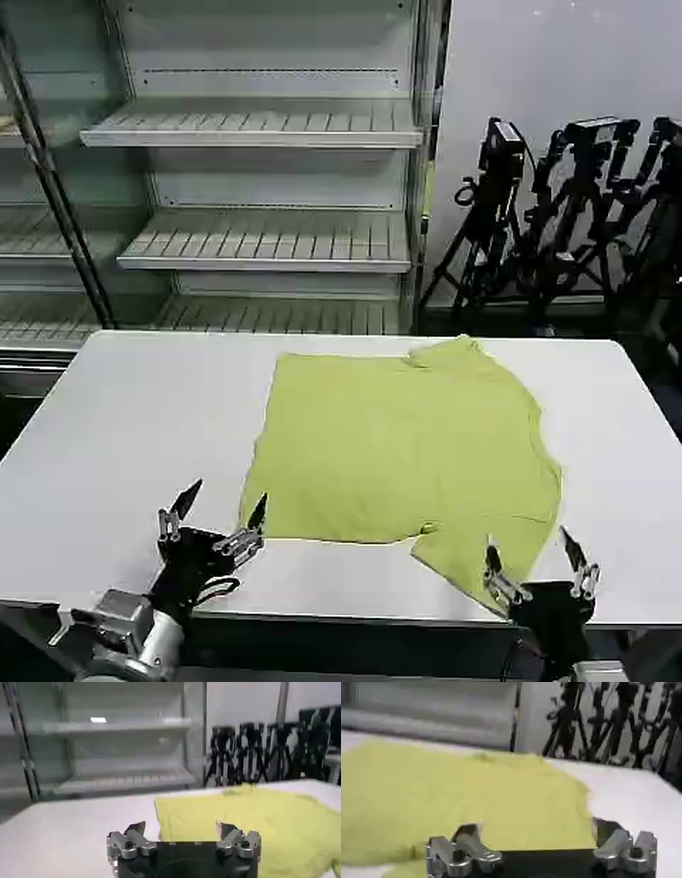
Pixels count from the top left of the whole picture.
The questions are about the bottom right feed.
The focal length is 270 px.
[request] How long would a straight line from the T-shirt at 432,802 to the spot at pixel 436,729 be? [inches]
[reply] Estimated: 32.2 inches.
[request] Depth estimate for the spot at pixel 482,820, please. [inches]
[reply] Approximately 15.7 inches.
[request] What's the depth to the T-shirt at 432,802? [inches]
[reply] 17.0 inches, roughly.
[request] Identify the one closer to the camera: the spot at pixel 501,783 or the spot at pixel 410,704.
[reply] The spot at pixel 501,783 is closer.
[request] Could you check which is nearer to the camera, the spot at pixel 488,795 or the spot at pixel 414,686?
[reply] The spot at pixel 488,795.
